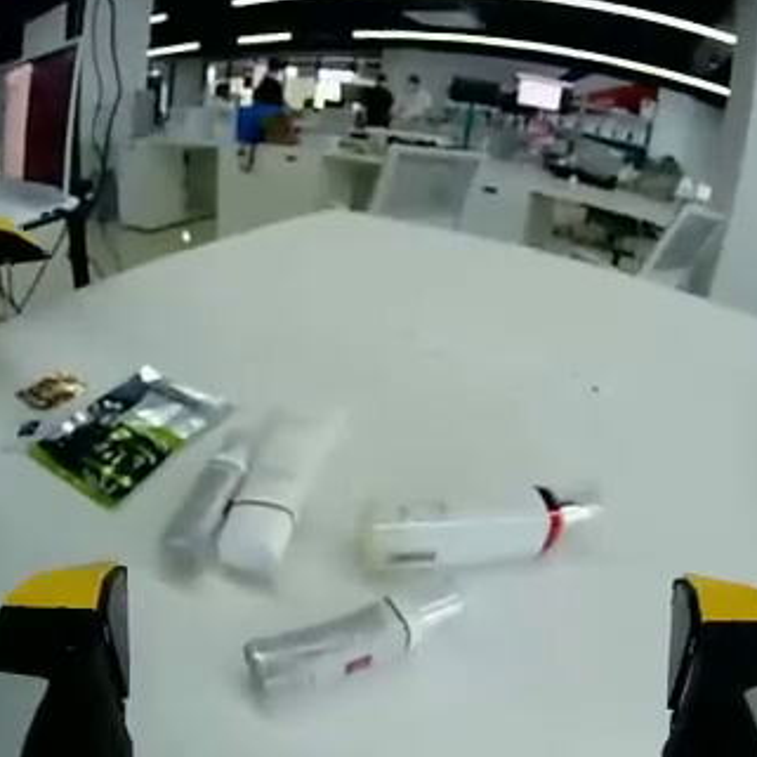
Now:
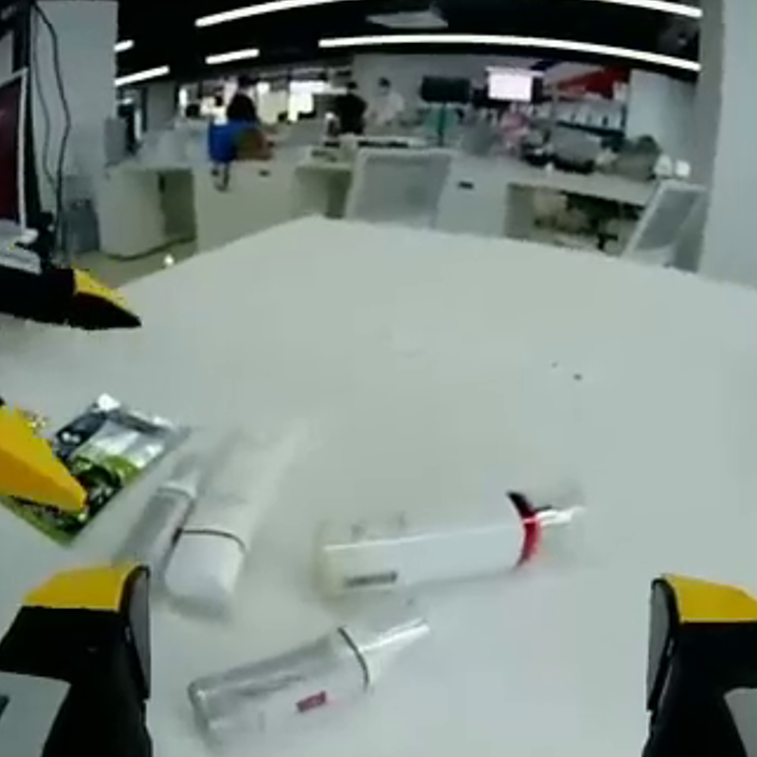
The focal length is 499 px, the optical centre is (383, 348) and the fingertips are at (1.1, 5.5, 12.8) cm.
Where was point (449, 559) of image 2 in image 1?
[481, 544]
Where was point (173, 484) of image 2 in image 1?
[223, 457]
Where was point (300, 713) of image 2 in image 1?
[347, 674]
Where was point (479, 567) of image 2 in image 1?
[507, 553]
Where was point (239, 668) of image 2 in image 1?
[289, 632]
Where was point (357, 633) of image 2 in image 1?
[402, 602]
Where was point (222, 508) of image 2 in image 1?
[272, 481]
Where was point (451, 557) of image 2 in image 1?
[483, 542]
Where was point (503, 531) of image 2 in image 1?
[530, 523]
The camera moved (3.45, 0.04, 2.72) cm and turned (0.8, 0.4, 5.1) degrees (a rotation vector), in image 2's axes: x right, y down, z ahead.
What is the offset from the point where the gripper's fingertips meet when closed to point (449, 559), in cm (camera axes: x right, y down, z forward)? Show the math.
In image 1: (481, 544)
Lens distortion: too large to triangulate
Depth by eye ≈ 26.4 cm
Right of the camera ≈ 3.7 cm
Down from the camera ≈ 12.0 cm
From the fingertips = (right, down, depth) - fingertips = (3.7, 12.0, 26.4) - (1.1, 5.5, 12.8) = (2.6, 6.5, 13.6) cm
Would the fingertips close on that exact spot? no
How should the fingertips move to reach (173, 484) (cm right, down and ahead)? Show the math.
In image 1: (223, 457)
Lens distortion: too large to triangulate
Depth by eye ≈ 31.2 cm
Right of the camera ≈ -14.4 cm
Down from the camera ≈ 9.4 cm
From the fingertips = (right, down, depth) - fingertips = (-14.4, 9.4, 31.2) - (1.1, 5.5, 12.8) = (-15.5, 3.9, 18.4) cm
Would the fingertips close on that exact spot? no
